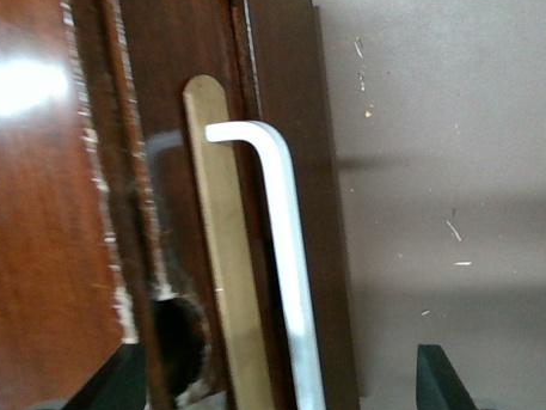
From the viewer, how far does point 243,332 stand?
0.656 feet

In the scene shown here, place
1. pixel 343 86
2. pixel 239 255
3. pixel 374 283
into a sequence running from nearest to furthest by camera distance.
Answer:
pixel 239 255, pixel 343 86, pixel 374 283

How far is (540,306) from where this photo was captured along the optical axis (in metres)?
0.294

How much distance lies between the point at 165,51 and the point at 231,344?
0.385 ft

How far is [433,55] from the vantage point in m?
0.287

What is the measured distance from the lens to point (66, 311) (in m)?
0.172

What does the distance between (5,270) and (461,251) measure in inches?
10.27

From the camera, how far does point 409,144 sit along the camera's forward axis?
1.007 feet

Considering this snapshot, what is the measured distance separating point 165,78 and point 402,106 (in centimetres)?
18.5

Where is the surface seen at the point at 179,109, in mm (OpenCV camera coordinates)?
(-35, -36, 175)

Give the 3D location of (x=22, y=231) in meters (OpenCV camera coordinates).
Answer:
(-0.090, 0.009, 0.174)

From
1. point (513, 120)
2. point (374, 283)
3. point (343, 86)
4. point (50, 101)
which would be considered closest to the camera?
point (50, 101)

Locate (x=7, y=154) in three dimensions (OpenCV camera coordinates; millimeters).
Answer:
(-92, -18, 168)

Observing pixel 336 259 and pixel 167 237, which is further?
pixel 336 259

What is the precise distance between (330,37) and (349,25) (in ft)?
0.051

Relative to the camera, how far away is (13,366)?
0.193 meters

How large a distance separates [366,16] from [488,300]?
21.0cm

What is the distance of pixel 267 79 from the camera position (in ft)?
0.753

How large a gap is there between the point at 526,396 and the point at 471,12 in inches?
10.25

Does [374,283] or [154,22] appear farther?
[374,283]

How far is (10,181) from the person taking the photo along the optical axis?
17.1cm

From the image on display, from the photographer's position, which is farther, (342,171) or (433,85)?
(342,171)

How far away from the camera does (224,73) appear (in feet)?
0.668
